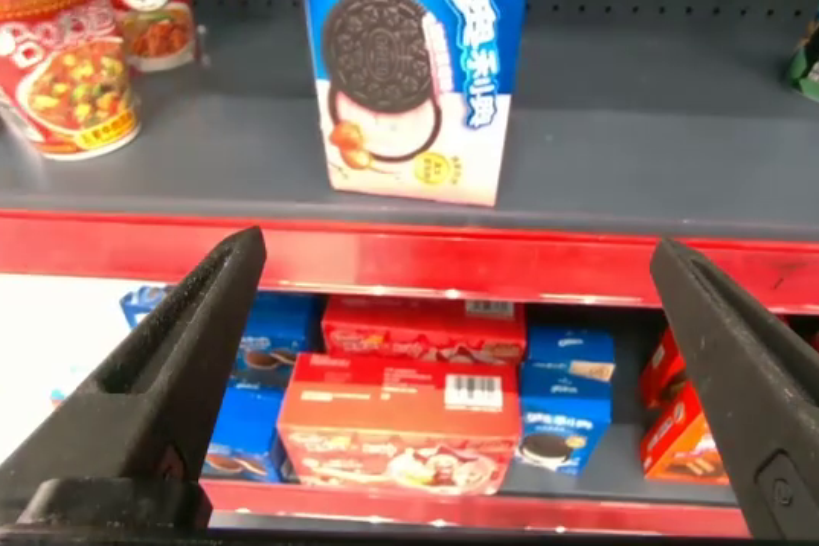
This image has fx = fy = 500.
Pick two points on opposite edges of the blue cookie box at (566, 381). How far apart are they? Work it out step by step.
Actual size: about 17.3 cm
Edge pixels: (561, 471), (569, 328)
Apparent size = sqrt((569 - 561)^2 + (471 - 328)^2) = 143 px
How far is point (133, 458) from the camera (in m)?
0.068
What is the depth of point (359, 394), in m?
0.508
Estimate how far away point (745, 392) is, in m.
0.087
